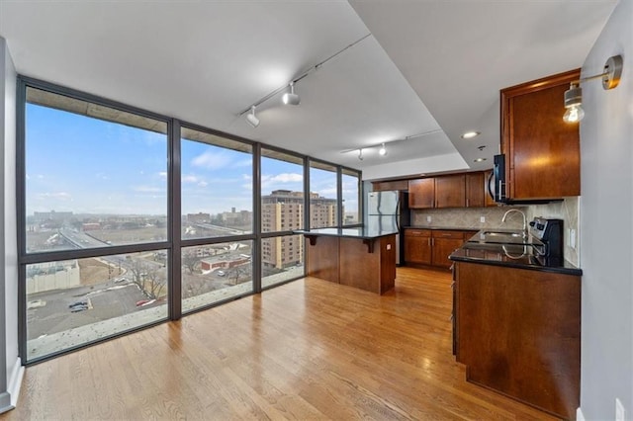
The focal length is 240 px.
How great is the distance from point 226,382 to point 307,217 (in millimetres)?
3322

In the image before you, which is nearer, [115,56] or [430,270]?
[115,56]

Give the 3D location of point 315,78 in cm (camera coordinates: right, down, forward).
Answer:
(-1, -114, 205)

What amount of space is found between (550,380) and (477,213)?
439cm

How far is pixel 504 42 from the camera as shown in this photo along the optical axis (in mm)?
1221

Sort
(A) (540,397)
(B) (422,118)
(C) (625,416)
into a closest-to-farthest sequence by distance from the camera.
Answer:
(C) (625,416), (A) (540,397), (B) (422,118)

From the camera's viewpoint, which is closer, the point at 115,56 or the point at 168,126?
the point at 115,56

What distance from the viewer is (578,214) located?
1497mm

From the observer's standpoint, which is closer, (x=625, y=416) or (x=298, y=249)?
(x=625, y=416)

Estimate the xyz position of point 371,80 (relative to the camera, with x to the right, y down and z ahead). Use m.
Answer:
(0.48, -1.13, 2.08)

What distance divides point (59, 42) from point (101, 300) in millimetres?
2340

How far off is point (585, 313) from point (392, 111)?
7.49 feet

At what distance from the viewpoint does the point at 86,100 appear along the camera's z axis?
2348 mm

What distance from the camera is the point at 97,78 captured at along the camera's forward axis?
6.77ft

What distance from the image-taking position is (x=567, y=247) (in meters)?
1.72

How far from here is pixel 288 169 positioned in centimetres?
459

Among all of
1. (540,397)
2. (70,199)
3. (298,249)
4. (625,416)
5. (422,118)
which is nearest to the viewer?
(625,416)

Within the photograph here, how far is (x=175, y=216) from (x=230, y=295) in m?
1.42

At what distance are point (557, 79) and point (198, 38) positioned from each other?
2311 millimetres

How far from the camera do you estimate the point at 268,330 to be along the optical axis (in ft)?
8.56

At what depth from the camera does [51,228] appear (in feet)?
7.29

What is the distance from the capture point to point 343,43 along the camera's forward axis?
1.62 m

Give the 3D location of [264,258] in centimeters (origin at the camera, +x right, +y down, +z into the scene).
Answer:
(-87, 81, 402)
